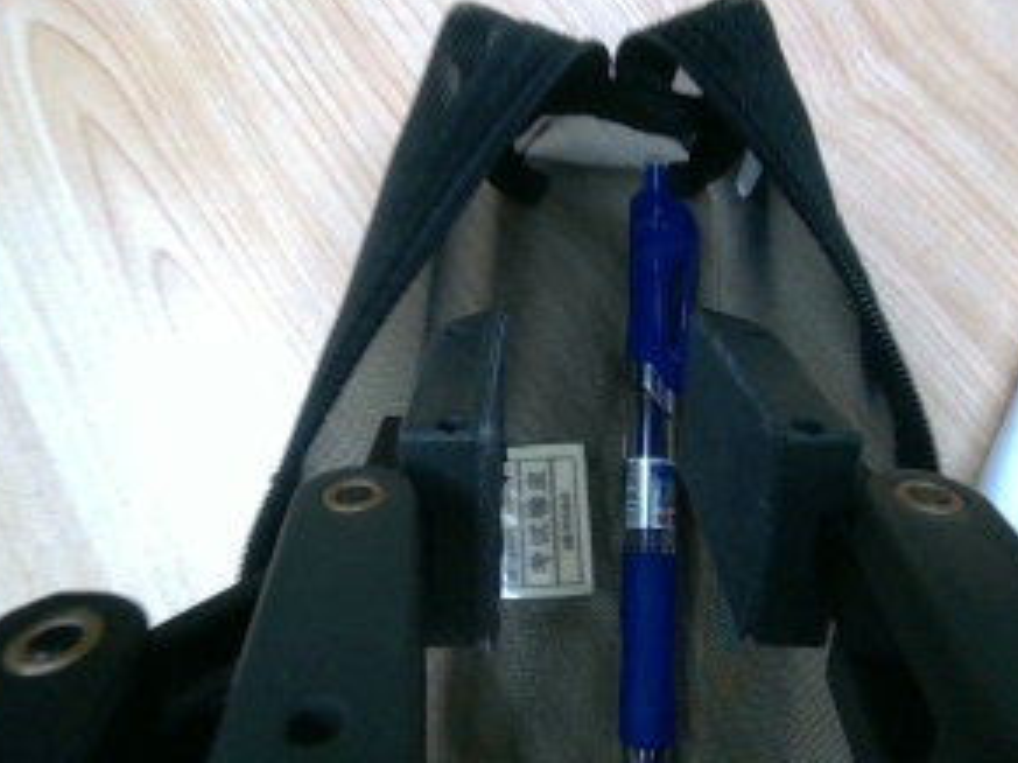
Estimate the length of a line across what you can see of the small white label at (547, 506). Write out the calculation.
True size ≈ 3.4 cm
Edges: (547, 446), (547, 596)
Size in pixels = 596 − 446 = 150 px
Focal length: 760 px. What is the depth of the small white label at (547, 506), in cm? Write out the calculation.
Distance = focal length × true size ÷ size in pixels = 760 × 3.4 ÷ 150 = 17.2 cm
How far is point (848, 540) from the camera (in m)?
0.070
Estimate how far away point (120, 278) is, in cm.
20.0
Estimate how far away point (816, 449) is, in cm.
7.3
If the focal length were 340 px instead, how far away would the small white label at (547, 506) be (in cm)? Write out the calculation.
Distance = focal length × true size ÷ size in pixels = 340 × 3.4 ÷ 150 = 7.7 cm
